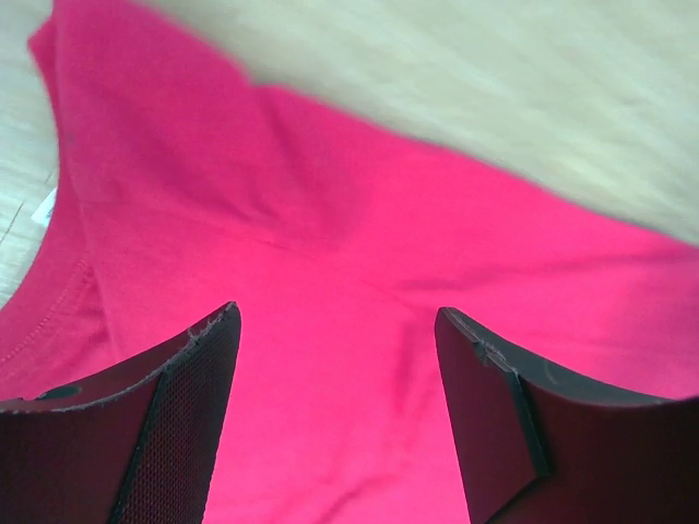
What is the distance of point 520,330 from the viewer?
311mm

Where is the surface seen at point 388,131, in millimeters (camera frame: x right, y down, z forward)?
(21, -76, 244)

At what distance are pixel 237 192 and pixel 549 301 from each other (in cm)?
23.2

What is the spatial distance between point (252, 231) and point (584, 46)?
242 millimetres

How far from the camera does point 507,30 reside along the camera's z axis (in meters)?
0.25

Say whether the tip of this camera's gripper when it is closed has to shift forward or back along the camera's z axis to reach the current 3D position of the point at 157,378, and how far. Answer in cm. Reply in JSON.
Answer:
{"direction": "back", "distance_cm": 6.4}

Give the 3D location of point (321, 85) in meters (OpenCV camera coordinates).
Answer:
(-0.015, -0.095, 0.228)

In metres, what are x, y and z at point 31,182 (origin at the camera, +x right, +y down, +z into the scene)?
(-0.149, -0.038, 0.198)

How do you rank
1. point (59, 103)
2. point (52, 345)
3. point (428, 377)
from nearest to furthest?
1. point (59, 103)
2. point (52, 345)
3. point (428, 377)

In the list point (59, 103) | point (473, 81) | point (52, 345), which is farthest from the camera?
point (473, 81)

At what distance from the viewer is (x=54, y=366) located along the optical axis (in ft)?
0.71

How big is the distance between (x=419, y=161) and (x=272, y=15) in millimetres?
109

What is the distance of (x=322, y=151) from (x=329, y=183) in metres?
0.02

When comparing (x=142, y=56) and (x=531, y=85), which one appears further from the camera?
(x=531, y=85)

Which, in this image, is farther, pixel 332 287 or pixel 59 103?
pixel 332 287

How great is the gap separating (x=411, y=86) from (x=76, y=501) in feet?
0.78

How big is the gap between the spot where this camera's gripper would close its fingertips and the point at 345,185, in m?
0.11

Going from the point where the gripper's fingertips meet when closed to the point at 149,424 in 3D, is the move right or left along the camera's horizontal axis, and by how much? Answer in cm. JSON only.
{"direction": "left", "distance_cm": 3.4}

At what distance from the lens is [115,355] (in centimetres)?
22.5

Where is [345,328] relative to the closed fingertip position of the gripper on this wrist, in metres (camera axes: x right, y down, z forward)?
(0.000, 0.021, 0.117)

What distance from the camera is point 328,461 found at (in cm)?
28.8

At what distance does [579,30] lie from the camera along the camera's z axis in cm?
26.9

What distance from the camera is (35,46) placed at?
0.607 feet

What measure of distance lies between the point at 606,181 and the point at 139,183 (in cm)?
30.4

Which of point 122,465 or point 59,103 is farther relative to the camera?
point 59,103

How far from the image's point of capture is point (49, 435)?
0.05m

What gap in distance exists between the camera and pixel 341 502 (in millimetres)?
300
